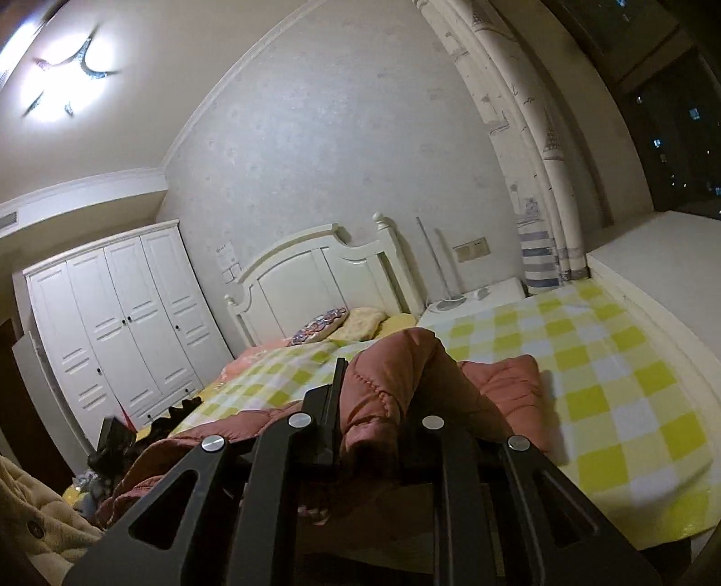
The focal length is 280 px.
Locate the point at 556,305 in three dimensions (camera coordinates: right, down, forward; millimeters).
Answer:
(464, 27, 545)

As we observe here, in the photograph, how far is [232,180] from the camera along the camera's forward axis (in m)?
1.85

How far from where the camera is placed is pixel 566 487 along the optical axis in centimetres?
4.4

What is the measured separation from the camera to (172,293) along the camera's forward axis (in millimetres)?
2147

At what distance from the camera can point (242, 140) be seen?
66.91 inches

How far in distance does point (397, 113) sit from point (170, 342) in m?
2.44

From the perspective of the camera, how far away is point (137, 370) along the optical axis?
66.00 inches

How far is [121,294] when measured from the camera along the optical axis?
170.4 centimetres

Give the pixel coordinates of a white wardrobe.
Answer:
(120,325)

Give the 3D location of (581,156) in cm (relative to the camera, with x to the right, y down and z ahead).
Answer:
(70.1, -43.8, 59.9)

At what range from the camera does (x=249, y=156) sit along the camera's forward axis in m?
1.72

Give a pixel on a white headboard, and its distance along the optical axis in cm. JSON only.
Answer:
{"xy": [316, 275], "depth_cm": 173.6}

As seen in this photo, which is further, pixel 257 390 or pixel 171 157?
pixel 171 157

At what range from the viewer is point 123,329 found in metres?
1.66

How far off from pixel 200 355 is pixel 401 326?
1.93 metres

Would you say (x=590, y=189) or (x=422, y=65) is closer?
(x=590, y=189)

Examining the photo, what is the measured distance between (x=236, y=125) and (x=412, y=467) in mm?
2284

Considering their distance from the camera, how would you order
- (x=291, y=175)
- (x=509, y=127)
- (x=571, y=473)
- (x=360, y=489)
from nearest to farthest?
(x=360, y=489) → (x=571, y=473) → (x=509, y=127) → (x=291, y=175)

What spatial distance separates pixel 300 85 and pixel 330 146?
515mm

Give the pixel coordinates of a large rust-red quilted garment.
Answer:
(397,384)

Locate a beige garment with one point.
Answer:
[34,534]
